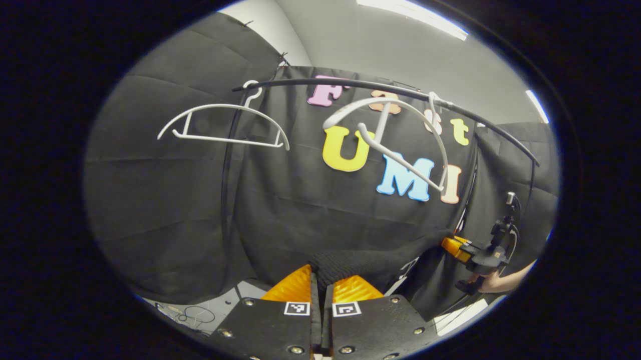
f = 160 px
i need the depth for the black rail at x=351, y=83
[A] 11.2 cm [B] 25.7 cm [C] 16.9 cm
B
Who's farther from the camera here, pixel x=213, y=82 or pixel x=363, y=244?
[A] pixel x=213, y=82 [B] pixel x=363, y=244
B
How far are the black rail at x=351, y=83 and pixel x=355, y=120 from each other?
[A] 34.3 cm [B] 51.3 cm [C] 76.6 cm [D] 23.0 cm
C
